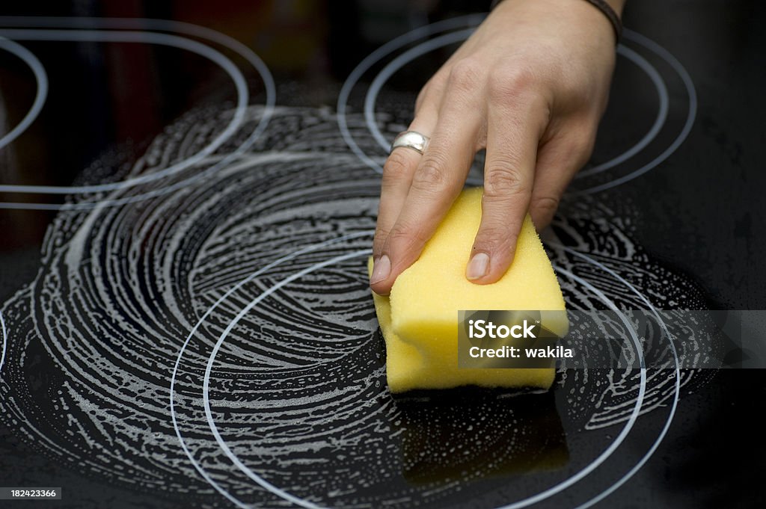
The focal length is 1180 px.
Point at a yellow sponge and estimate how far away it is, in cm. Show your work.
Position in the image: (452, 293)
Edge pixels: (389, 388), (533, 226)
Apparent span = sqrt((533 - 389)**2 + (388 - 226)**2) = 217 px
Real span ~ 8.5 cm
Distance = focal length * real span / apparent span = 1180 * 8.5 / 217 = 46.2 cm
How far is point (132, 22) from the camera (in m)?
0.68
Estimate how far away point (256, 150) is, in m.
0.60
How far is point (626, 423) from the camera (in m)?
0.46
